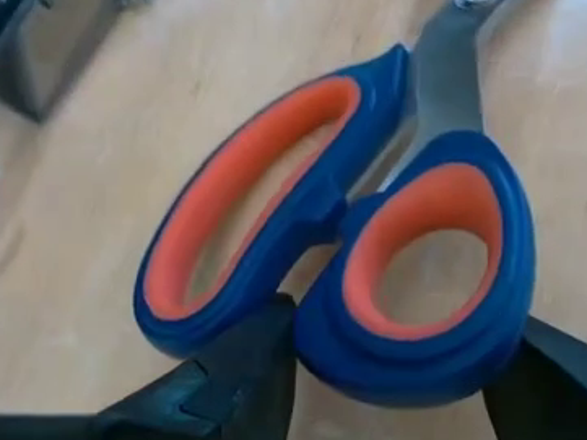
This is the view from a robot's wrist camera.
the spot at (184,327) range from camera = 0.106 meters
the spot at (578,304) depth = 0.110 meters
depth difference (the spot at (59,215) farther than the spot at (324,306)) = 0.059 meters
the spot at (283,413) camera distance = 0.091 meters
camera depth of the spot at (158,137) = 0.156 meters
